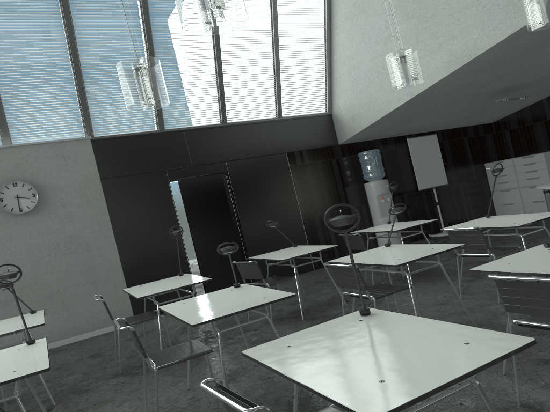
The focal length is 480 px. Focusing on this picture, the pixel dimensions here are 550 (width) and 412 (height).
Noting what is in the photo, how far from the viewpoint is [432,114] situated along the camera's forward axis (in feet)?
25.9

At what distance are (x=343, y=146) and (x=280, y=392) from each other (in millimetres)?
5718

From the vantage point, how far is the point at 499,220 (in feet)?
15.2

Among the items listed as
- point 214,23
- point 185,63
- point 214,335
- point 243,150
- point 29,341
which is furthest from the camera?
point 243,150

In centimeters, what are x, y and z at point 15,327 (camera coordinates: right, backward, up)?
(-211, -386, -99)

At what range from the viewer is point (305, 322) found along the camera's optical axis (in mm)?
4802

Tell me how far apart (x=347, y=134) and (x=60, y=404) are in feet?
19.2

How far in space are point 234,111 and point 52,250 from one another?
10.8 feet

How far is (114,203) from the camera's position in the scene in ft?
21.3

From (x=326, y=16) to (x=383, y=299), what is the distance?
4.93m

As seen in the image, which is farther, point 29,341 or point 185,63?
point 185,63

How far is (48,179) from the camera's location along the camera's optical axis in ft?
19.6

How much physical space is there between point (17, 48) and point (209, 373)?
4.64 metres

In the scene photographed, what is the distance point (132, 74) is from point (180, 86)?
3.14 m

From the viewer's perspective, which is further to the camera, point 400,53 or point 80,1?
point 80,1

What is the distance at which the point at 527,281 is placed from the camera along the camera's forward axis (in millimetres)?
2237

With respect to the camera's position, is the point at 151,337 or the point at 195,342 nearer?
the point at 195,342

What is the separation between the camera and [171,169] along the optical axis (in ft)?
22.7

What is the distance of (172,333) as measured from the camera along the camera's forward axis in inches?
214

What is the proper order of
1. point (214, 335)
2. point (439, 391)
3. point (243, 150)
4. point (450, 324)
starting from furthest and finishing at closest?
point (243, 150) > point (214, 335) > point (450, 324) > point (439, 391)

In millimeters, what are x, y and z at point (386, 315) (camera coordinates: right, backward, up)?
(506, -2161, -498)

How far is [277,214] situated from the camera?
25.0 feet

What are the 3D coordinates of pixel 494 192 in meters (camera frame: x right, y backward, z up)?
(4.49, -9.72, 0.28)
